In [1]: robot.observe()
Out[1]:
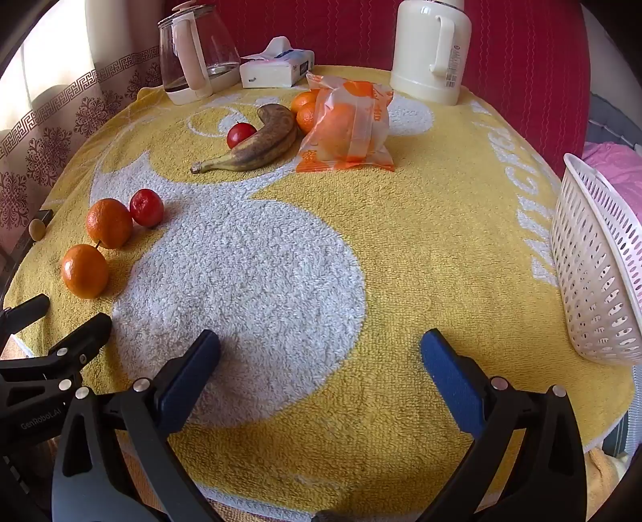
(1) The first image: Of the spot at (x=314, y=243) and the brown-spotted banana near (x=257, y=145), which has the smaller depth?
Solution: The spot at (x=314, y=243)
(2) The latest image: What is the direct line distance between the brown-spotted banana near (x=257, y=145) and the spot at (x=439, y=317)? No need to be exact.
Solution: 172 mm
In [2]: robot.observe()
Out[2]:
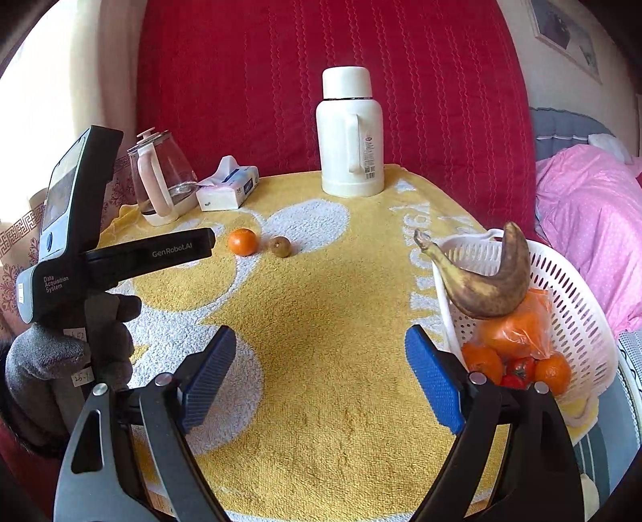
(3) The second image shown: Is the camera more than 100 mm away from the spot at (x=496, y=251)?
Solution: Yes
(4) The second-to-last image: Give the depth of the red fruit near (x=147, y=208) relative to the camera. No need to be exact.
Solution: 141 mm
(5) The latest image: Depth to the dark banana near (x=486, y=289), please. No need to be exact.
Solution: 132 mm
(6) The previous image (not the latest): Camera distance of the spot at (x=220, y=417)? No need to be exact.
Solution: 87 mm
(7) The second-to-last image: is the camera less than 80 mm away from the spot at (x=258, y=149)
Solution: No
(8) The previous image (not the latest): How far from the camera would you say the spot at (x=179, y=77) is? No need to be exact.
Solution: 287 mm
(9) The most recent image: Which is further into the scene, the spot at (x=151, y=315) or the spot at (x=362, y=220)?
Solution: The spot at (x=362, y=220)
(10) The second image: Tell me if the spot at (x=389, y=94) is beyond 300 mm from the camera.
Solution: Yes
